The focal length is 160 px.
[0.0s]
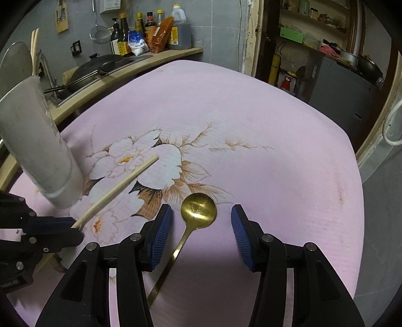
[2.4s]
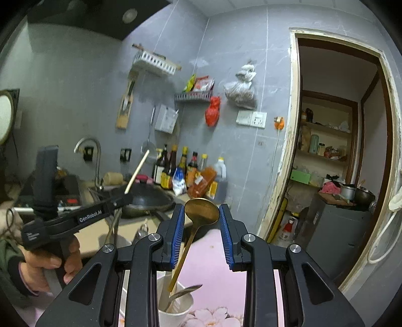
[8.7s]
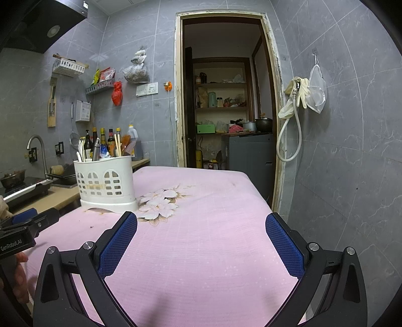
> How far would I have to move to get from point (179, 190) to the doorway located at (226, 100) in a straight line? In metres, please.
2.071
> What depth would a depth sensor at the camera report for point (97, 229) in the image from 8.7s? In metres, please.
0.240
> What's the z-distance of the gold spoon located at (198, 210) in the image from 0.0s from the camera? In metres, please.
0.115
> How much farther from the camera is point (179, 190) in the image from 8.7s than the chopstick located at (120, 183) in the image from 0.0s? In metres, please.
0.316
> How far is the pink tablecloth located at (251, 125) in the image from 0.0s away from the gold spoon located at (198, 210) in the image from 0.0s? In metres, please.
0.124
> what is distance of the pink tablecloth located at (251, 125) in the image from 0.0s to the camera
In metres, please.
0.179
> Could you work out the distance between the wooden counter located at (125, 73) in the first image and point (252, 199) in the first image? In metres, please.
0.474
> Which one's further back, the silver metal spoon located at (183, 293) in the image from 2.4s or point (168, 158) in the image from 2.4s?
point (168, 158) in the image from 2.4s
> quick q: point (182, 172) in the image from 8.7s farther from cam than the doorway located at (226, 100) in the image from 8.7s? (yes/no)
no
